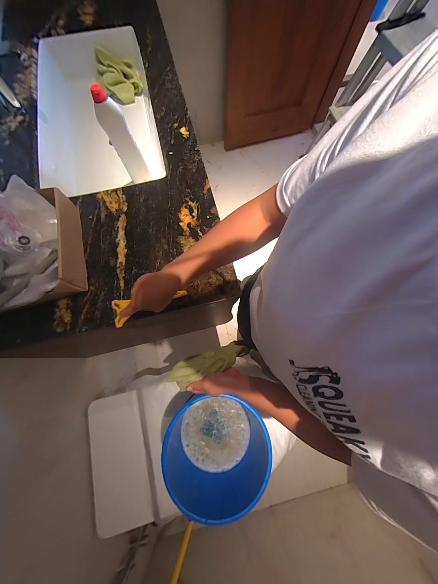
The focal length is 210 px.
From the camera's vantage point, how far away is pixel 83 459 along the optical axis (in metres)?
0.693

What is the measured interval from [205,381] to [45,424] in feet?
1.650

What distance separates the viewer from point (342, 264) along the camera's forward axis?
18.4cm

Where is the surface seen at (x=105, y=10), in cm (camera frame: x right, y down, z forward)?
(-40.4, -99.8, 75.8)

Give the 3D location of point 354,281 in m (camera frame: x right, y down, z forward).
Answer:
(0.111, -0.009, 0.176)

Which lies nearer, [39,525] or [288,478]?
[39,525]

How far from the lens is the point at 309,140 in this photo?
5.010ft

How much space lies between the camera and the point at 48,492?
563 millimetres

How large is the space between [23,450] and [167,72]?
1146 millimetres

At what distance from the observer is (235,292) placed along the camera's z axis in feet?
1.614

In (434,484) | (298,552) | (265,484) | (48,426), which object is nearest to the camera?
(434,484)

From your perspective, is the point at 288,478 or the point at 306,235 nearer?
the point at 306,235

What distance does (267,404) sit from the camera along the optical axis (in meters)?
0.396

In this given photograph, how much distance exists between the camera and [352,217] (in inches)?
7.01

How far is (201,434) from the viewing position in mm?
663

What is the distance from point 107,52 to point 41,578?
1.604 m

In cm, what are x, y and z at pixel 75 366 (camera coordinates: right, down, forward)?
(-54.0, 28.1, 80.6)

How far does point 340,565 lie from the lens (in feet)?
2.192

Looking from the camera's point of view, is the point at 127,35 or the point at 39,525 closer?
the point at 39,525

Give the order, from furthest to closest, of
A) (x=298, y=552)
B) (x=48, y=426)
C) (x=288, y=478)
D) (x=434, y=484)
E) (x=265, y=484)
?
(x=288, y=478) → (x=298, y=552) → (x=48, y=426) → (x=265, y=484) → (x=434, y=484)

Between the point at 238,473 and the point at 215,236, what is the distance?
2.164 feet

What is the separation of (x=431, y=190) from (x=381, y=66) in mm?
1068

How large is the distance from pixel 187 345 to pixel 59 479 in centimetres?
75.9
